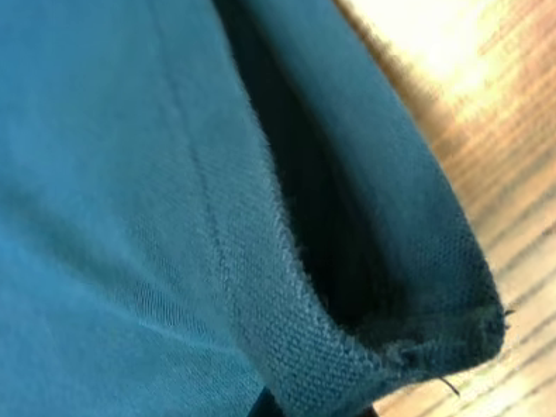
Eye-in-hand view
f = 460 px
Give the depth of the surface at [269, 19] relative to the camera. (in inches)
The surface at [269, 19] sits about 6.1 in away.
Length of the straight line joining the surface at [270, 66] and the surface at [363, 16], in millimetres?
They're about 36 mm apart.
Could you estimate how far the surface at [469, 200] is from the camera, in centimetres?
It's 15.6 cm away.
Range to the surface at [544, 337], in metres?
Maybe 0.157 m.
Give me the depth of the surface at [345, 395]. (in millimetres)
About 73 mm from the camera.
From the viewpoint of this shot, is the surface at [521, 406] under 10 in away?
yes
